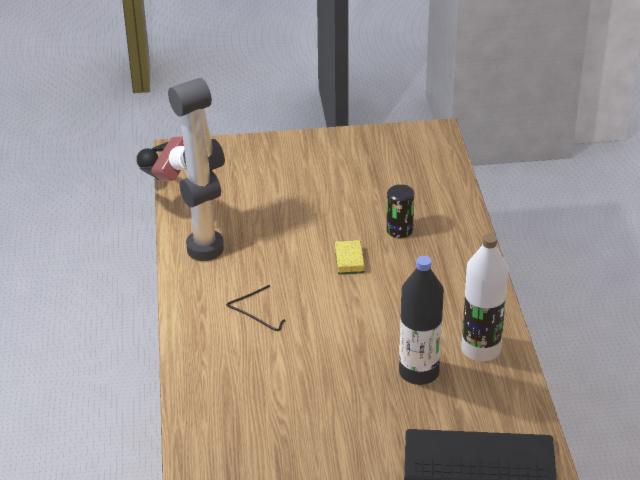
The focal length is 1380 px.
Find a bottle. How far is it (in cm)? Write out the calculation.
Pixel: (421, 325)
Edge pixels: (401, 319), (441, 321)
Apparent span = sqrt((441 - 401)^2 + (321 - 319)^2) = 40 px
Physical span ≈ 8.4 cm
Distance from the camera = focal length * physical span / apparent span = 1380 * 8.4 / 40 = 289.8 cm
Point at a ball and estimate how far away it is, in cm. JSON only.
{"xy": [146, 157], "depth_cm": 345.3}
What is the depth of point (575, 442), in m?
3.741
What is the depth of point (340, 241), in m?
3.335
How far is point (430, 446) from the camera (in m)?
2.824
